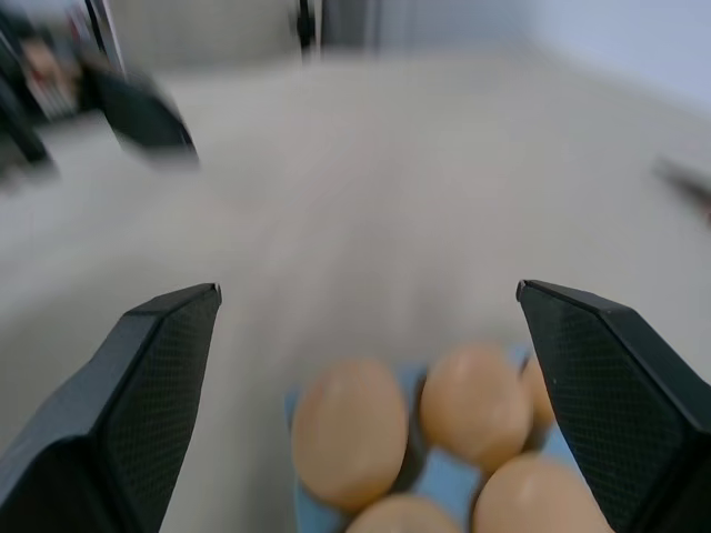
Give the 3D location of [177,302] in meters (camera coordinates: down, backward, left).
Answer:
(0.007, -0.082, 0.032)

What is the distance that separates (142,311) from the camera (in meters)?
0.077

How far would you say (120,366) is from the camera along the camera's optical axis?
0.207 feet

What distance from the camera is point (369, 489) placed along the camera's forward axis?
4.93 inches

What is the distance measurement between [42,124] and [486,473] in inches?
7.88

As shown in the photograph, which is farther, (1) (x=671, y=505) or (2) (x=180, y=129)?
(2) (x=180, y=129)

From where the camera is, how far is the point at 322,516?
0.126 m

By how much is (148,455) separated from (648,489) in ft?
0.239

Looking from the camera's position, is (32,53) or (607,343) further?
(32,53)

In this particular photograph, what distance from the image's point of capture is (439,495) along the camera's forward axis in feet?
0.424

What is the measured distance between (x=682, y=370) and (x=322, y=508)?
0.102 m

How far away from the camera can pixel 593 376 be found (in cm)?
7.3

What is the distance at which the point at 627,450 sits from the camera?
65mm

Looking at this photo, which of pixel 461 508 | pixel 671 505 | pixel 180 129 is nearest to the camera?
pixel 671 505

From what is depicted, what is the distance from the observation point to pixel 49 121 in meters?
0.167

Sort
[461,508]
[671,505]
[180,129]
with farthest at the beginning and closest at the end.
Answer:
[180,129] > [461,508] > [671,505]

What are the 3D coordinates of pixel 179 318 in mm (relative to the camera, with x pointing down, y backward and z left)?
(9, -78, 30)

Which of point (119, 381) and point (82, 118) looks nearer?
point (119, 381)

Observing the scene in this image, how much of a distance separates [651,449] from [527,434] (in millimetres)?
90

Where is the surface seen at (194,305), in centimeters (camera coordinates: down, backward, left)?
(0.8, -8.7, 3.1)

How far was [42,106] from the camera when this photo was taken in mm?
163

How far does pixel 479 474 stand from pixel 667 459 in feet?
0.276
